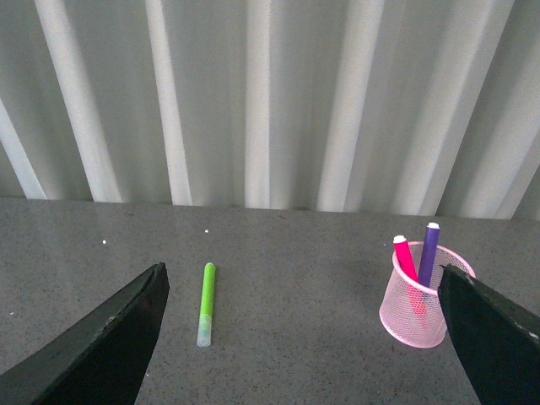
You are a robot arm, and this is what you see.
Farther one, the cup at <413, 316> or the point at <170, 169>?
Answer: That's the point at <170, 169>.
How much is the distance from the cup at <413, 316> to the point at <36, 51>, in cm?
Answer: I'd say 68.4 cm.
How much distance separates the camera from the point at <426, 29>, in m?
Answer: Its depth is about 0.514 m.
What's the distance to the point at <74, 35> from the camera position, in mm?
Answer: Depth: 494 mm.
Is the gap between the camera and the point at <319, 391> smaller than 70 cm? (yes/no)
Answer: Yes.
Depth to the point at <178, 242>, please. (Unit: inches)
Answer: The point at <178, 242> sits about 22.1 in away.
